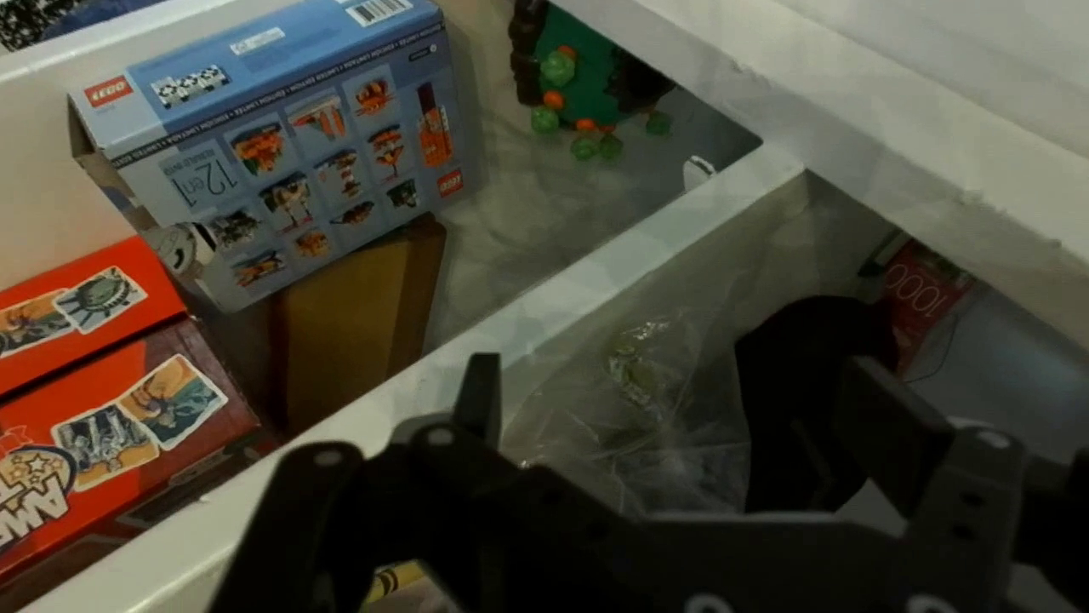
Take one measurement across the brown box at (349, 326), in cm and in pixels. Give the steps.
Real span ≈ 16.1 cm
Edge pixels: (270, 374), (438, 273)
Span in pixels = √((438 − 270)² + (374 − 273)²) = 196 px
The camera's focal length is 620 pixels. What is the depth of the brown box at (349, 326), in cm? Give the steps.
Distance from the camera = focal length × real span ÷ span in pixels = 620 × 16.1 ÷ 196 = 50.9 cm
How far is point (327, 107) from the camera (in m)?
0.347
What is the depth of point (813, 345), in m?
0.348
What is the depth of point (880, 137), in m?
0.218
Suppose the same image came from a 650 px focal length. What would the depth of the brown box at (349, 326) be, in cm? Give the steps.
Distance from the camera = focal length × real span ÷ span in pixels = 650 × 16.1 ÷ 196 = 53.4 cm
